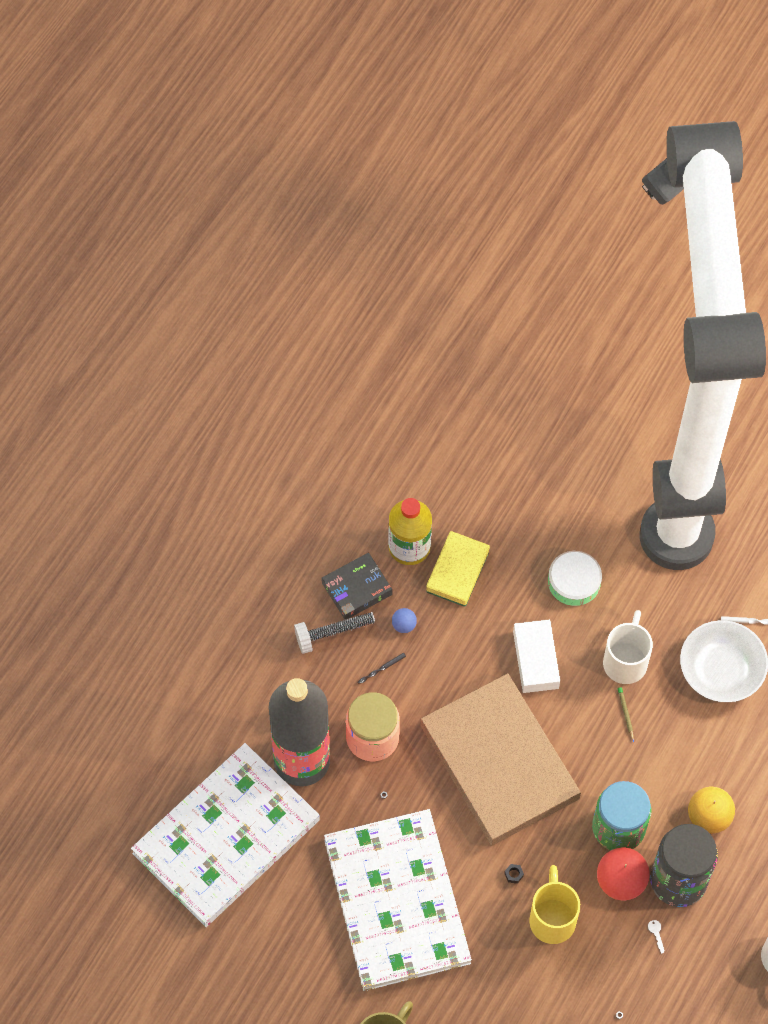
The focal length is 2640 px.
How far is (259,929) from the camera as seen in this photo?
4.008 m

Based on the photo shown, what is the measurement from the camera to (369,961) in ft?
13.005

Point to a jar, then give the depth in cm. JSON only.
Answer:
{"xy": [372, 727], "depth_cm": 403.9}

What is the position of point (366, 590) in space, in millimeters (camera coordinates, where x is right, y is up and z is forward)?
(-28, -125, 4216)

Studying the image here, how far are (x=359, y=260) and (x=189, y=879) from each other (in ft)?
3.711

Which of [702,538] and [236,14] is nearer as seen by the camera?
[702,538]

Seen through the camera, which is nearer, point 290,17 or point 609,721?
point 609,721

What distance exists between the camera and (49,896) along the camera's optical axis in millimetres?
4028

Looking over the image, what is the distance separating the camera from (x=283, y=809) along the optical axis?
4.060 m

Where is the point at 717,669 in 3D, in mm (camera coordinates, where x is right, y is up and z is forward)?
(529, -250, 4185)

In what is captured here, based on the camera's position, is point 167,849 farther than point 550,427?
No

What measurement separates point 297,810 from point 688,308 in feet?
3.639

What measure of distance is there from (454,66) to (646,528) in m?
0.962

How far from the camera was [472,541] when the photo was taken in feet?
13.953

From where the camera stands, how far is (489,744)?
409.9 cm

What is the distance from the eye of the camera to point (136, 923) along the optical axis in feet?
13.160

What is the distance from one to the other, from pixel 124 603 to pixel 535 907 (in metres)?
0.821

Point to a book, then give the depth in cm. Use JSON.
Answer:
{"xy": [397, 900], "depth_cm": 400.4}

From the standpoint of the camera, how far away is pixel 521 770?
408.1cm
